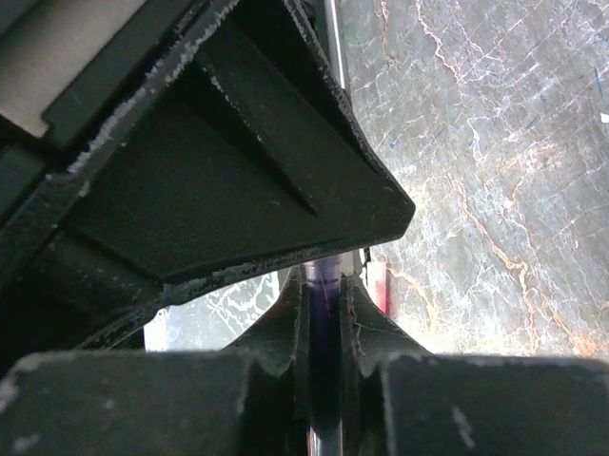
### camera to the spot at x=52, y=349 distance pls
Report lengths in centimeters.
6.4

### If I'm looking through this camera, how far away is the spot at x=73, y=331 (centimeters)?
6.5

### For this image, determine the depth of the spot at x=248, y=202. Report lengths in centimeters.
8.3

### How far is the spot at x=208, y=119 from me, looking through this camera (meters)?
0.077

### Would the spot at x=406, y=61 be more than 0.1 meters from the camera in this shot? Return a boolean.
True

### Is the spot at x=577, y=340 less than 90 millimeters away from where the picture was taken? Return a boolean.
False

